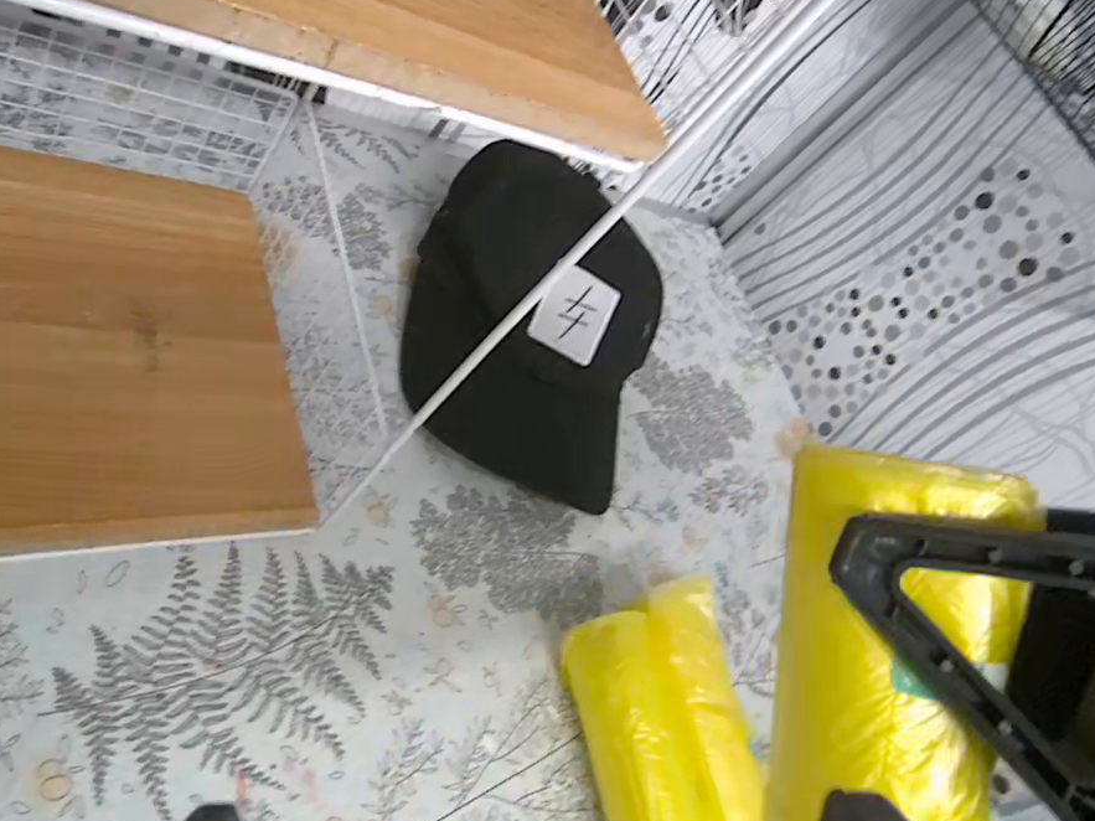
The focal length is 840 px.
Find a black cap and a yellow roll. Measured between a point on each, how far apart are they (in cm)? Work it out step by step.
Black cap: at (532, 412), depth ≈ 50.9 cm
Yellow roll: at (640, 743), depth ≈ 40.7 cm
Difference in the image plane ≈ 15.3 cm
Depth difference = 50.9 - 40.7 = 10.2 cm
Total distance = sqrt(difference in the image plane^2 + depth difference^2) = sqrt(15.3^2 + 10.2^2) = 18.4 cm
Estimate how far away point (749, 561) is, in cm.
60.1
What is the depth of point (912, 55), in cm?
77.3
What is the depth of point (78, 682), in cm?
31.4
